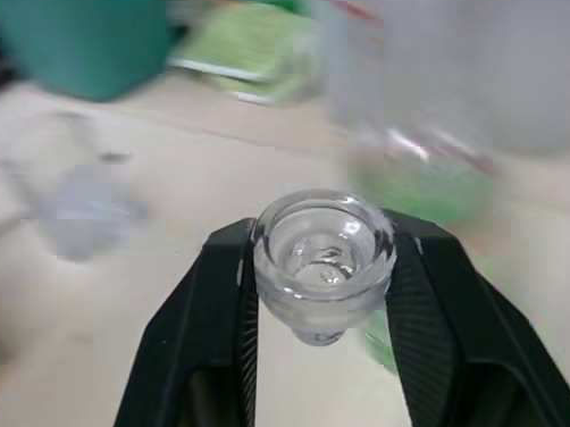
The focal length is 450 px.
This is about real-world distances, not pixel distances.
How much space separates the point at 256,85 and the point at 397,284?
17.26 inches

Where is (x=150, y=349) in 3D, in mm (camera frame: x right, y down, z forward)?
(-19, 19, 62)

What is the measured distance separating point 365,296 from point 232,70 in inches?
18.03

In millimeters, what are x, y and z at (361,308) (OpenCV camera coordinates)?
(14, 17, 81)

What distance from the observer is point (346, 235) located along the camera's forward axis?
9.4 centimetres

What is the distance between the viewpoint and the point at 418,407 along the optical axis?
0.237 ft

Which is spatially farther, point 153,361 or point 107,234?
point 107,234

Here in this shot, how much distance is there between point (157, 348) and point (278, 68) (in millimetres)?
451

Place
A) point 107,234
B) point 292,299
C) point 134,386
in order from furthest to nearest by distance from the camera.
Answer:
1. point 107,234
2. point 292,299
3. point 134,386

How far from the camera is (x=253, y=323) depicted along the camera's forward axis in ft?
0.248

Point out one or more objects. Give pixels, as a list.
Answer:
- clear stopper (321, 259)

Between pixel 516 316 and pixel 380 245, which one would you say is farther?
pixel 380 245

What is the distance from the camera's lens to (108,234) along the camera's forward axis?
1.105 feet

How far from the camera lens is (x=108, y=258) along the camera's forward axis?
0.336m

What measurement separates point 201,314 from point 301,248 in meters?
0.035

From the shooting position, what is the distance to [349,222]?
0.309 ft

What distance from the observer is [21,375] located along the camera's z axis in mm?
267

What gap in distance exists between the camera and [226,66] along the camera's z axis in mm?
506
